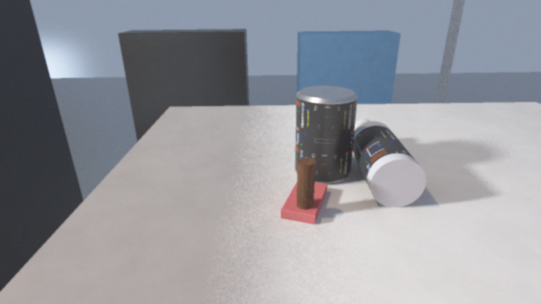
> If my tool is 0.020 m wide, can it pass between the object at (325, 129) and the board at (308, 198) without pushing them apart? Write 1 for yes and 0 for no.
0
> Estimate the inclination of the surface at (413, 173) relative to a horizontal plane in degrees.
90
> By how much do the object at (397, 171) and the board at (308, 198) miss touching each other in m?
0.044
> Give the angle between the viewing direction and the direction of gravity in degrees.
66
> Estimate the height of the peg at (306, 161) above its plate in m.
0.052
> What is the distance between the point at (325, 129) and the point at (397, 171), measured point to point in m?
0.092
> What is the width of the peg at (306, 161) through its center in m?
0.018
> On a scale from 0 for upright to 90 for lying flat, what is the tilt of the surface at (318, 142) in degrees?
0
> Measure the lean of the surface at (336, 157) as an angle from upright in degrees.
0
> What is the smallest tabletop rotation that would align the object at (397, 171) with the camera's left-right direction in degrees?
88
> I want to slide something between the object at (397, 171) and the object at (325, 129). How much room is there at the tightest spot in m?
0.005
